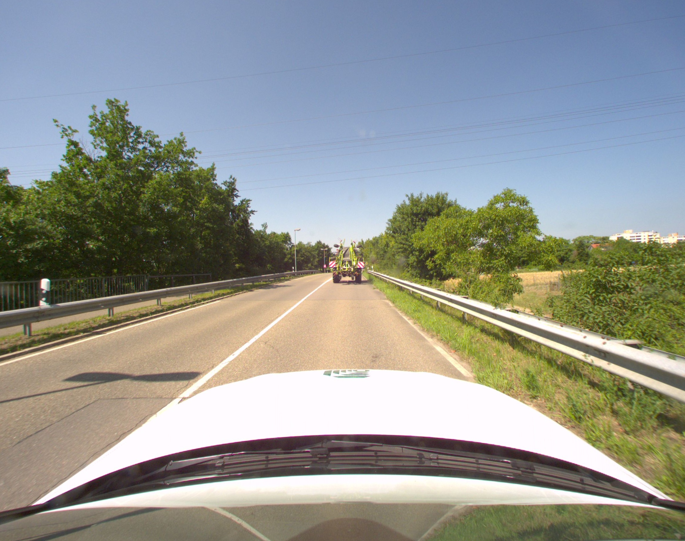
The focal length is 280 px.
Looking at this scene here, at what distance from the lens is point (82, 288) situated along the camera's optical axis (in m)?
13.9

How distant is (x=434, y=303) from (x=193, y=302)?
8.97 meters

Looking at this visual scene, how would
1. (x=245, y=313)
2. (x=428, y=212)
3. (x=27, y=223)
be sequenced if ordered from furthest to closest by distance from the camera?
(x=428, y=212)
(x=27, y=223)
(x=245, y=313)

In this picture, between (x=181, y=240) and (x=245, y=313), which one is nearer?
(x=245, y=313)

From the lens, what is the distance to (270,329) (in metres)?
6.73

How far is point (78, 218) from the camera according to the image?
1244 centimetres

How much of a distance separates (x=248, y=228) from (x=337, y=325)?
89.8ft

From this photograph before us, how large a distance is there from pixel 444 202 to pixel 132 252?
779 inches

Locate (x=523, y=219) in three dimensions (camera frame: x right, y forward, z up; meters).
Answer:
(8.67, 13.49, 2.41)

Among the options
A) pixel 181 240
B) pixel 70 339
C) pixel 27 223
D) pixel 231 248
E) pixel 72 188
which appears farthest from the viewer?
pixel 231 248

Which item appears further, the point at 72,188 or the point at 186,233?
the point at 186,233

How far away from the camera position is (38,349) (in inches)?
208

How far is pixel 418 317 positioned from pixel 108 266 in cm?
1549

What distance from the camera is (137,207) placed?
1462cm

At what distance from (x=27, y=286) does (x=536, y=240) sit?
21.0 meters

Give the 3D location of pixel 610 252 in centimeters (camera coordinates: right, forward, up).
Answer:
(549, 581, 37)

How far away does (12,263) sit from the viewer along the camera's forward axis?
403 inches

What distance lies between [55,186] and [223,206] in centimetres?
945

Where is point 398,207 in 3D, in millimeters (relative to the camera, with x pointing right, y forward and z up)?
(4422, 22196, 4912)

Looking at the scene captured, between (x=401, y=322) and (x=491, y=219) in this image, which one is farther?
(x=491, y=219)

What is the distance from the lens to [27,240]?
1069 centimetres

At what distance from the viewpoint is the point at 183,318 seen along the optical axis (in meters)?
8.42

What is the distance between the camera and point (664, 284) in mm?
4736
